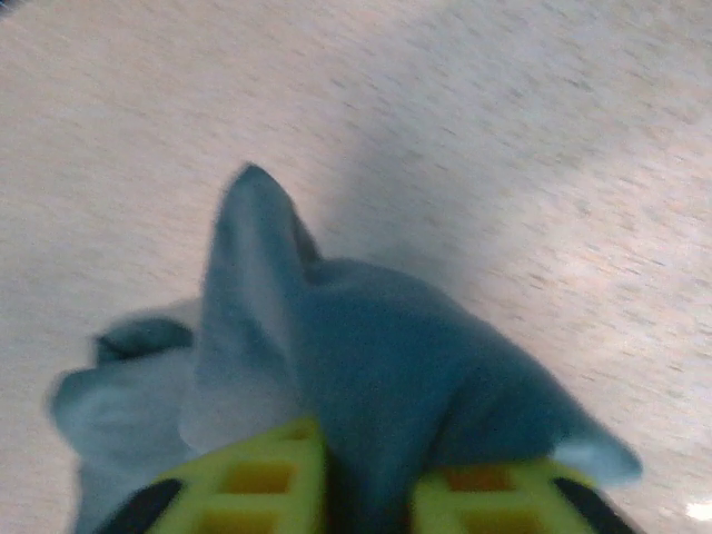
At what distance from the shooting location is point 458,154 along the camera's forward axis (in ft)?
0.856

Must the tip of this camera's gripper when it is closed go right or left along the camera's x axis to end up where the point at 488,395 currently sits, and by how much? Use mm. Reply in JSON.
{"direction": "right", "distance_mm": 21}

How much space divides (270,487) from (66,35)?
474 millimetres

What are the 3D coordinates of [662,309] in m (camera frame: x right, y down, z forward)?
(0.156, 0.020, 0.220)

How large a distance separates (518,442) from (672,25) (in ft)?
0.850

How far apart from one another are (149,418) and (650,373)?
0.285 m

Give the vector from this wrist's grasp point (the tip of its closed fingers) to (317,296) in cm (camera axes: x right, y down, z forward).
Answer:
(-1.1, -2.8, 1.4)

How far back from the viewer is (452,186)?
0.261 m

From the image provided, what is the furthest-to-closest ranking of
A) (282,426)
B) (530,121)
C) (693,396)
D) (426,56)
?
(426,56) → (530,121) → (693,396) → (282,426)

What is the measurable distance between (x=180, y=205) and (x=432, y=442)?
1.016 ft

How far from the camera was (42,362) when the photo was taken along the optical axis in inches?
14.87

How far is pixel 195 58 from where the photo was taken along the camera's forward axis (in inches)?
13.22

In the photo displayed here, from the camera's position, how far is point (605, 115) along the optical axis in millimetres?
234

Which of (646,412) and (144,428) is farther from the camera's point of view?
(144,428)

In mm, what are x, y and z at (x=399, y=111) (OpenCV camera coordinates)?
(27, -101, 275)

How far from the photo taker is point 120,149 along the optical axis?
358 mm

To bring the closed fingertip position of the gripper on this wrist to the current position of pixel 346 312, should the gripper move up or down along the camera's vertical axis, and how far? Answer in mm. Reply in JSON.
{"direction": "up", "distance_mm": 25}

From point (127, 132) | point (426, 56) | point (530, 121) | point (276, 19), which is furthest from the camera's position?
point (127, 132)

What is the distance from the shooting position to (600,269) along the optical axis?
0.759 ft

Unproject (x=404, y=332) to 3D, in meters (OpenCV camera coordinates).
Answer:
(0.010, 0.013, 0.090)

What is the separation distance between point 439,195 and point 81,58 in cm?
34.6

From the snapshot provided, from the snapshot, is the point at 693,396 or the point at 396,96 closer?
the point at 693,396

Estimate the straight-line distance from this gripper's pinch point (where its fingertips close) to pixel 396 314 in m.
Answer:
0.026

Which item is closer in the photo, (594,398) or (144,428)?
(594,398)

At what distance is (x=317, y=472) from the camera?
0.218 ft

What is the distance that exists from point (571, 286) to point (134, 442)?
0.277 m

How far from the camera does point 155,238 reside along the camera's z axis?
1.115 feet
